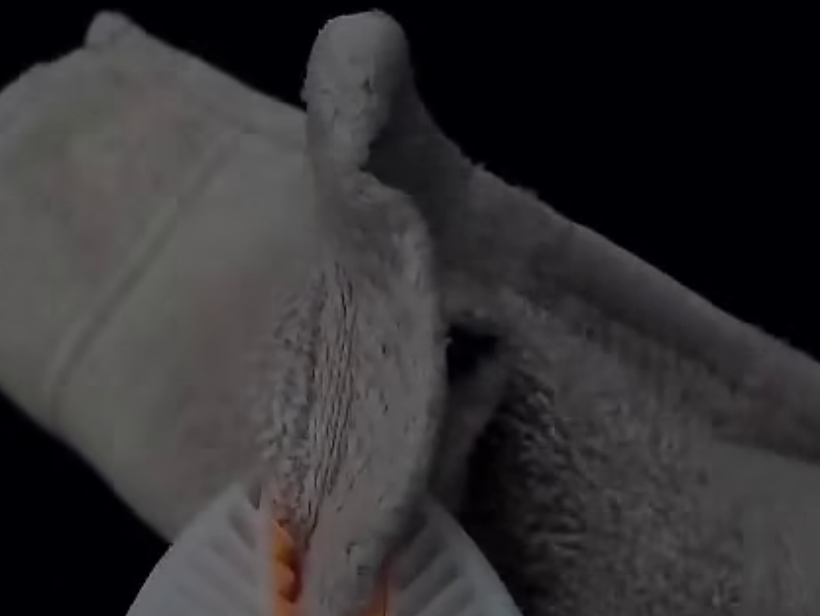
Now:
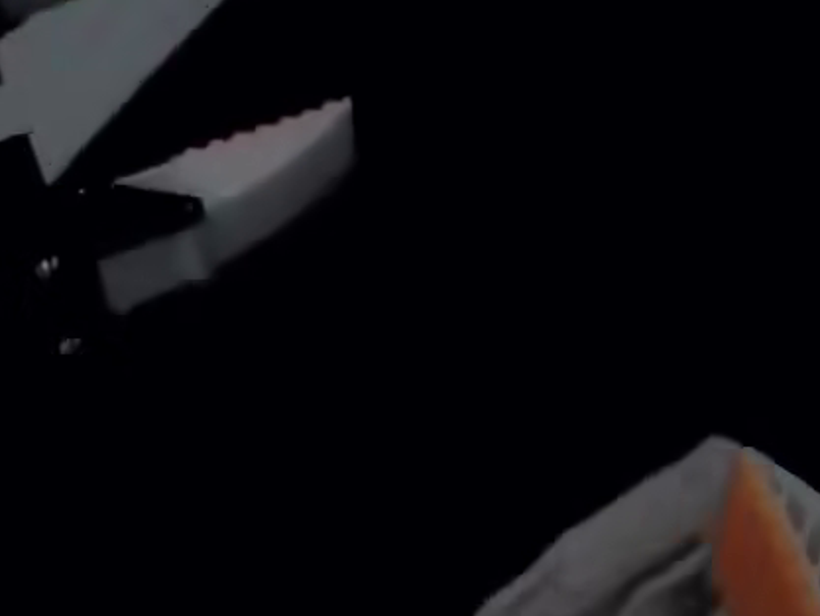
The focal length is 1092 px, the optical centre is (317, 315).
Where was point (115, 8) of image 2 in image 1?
out of view
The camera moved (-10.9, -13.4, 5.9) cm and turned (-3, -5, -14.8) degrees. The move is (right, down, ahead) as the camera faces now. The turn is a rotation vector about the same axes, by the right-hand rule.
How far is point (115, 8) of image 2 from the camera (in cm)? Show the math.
Same point in image 1: out of view, so can't triangulate
Estimated depth ≈ 45.8 cm
